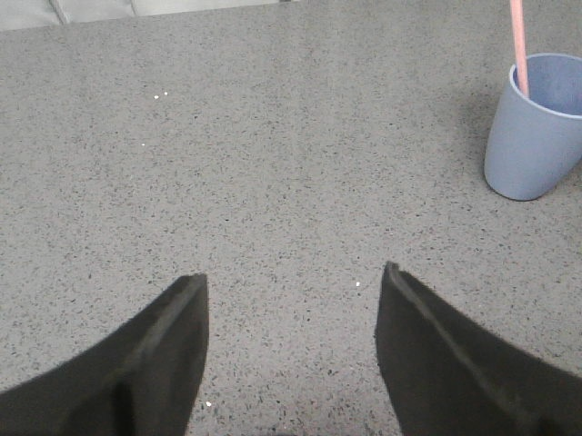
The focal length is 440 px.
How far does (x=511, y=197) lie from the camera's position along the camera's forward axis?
387 millimetres

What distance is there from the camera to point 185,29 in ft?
1.91

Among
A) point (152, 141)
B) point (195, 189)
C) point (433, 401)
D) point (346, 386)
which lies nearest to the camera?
point (433, 401)

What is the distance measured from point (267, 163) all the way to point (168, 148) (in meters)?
0.10

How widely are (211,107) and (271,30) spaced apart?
0.16 m

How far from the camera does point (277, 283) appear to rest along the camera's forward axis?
13.56 inches

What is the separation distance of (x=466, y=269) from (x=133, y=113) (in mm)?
363

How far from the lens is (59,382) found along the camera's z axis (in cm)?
6.8

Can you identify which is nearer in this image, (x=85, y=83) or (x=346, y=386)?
(x=346, y=386)

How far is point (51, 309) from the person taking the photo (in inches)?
13.20

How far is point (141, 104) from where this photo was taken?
0.49m

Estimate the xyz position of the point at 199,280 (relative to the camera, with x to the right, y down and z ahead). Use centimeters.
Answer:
(-2.3, 2.1, 11.2)

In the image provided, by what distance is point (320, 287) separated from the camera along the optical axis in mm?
342

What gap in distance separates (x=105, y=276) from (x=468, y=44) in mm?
480

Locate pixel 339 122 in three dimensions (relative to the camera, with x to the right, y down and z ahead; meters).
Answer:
(0.050, -0.079, 0.463)

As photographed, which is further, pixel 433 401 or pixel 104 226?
pixel 104 226

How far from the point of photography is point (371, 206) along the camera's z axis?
1.281ft

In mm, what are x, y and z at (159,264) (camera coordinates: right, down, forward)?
(-106, 54, 358)

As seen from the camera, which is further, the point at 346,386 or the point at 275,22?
the point at 275,22

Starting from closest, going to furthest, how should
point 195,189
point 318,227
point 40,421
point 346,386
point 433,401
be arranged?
point 40,421 → point 433,401 → point 346,386 → point 318,227 → point 195,189

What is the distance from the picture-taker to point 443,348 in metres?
0.08

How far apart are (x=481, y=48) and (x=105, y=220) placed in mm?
464

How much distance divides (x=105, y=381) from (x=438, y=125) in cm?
43.8
